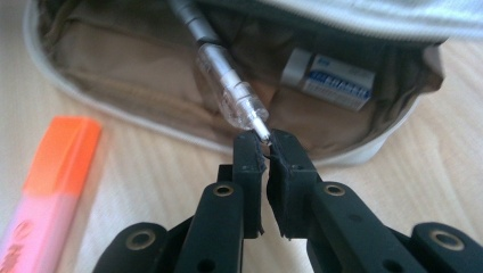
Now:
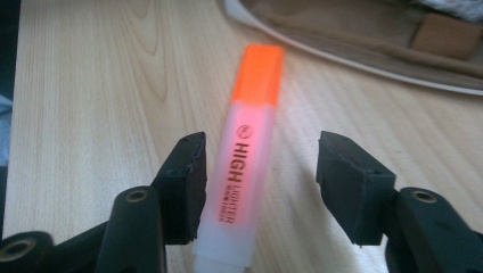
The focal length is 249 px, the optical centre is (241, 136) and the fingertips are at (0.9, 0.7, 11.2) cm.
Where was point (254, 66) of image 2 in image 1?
[53, 145]
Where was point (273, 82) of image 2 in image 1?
[72, 161]
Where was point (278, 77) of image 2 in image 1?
[92, 149]
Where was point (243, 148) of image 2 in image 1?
[17, 251]
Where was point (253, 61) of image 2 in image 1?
[54, 139]
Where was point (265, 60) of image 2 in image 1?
[69, 137]
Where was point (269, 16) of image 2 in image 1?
[81, 77]
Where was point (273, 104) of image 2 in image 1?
[67, 189]
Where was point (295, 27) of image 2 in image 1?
[108, 88]
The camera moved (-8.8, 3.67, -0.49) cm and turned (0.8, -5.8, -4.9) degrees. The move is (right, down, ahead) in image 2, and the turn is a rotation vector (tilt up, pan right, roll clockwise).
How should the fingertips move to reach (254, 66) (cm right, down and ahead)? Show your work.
Same point in image 1: (53, 145)
Lens distortion: small
With the camera's turn undone = (53, 145) rotated by (-0.8, 5.8, 4.9) degrees = (90, 134)
Parallax in x = 90 − 254 = -164 px
Pixels from centre = 90 − 241 = -151 px
Depth = (focal length × move right − pixels from centre × move ahead) / parallax = (249 × (-8.8) − (-151) × (-0.49)) / (-164) = (-2191.2 − 73.99) / (-164) = -2265.19 / (-164) = 13.8 cm
Right of the camera = (x − centre x) × depth / focal length = (254 − 241) × 13.8 / 249 = 0.7 cm
Down from the camera = (y − centre y) × depth / focal length = (66 − 136) × 13.8 / 249 = -3.9 cm
From the fingertips = (right, down, depth) − fingertips = (0.7, -3.9, 13.8) − (0.9, 0.7, 11.2) = (-0.2, -4.6, 2.6) cm
Between the fingers? no
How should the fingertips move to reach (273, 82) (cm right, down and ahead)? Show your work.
Same point in image 1: (72, 161)
Lens distortion: small
With the camera's turn undone = (72, 161) rotated by (-0.8, 5.8, 4.9) degrees = (105, 150)
Parallax in x = 105 − 273 = -168 px
Pixels from centre = 105 − 241 = -136 px
Depth = (focal length × move right − pixels from centre × move ahead) / parallax = (249 × (-8.8) − (-136) × (-0.49)) / (-168) = (-2191.2 − 66.64) / (-168) = -2257.84 / (-168) = 13.4 cm
Right of the camera = (x − centre x) × depth / focal length = (273 − 241) × 13.4 / 249 = 1.7 cm
Down from the camera = (y − centre y) × depth / focal length = (82 − 136) × 13.4 / 249 = -2.9 cm
From the fingertips = (right, down, depth) − fingertips = (1.7, -2.9, 13.4) − (0.9, 0.7, 11.2) = (0.8, -3.6, 2.2) cm
Between the fingers? no
